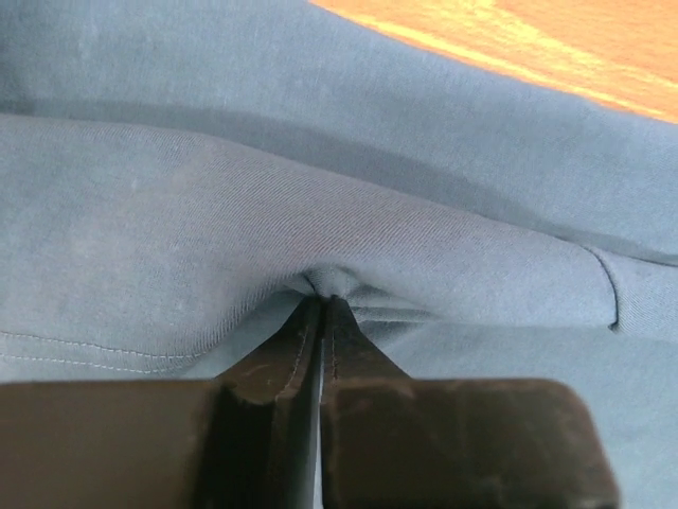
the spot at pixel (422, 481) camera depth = 29 mm.
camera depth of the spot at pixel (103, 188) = 122 mm.
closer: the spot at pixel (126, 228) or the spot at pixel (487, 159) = The spot at pixel (126, 228).
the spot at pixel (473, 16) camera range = 136 mm.
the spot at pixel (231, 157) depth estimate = 128 mm.
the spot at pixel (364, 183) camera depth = 140 mm.
